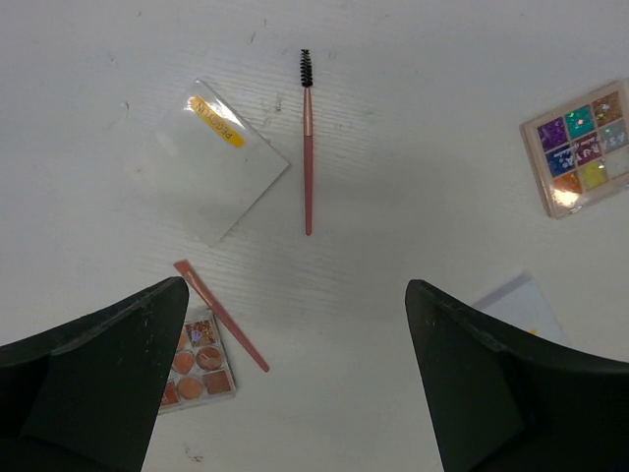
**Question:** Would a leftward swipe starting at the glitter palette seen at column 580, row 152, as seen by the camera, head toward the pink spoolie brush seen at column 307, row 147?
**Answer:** yes

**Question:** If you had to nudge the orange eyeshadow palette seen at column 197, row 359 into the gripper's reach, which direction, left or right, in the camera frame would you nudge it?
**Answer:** right

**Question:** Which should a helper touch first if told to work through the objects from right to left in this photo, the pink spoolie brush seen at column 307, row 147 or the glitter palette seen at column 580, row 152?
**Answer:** the glitter palette

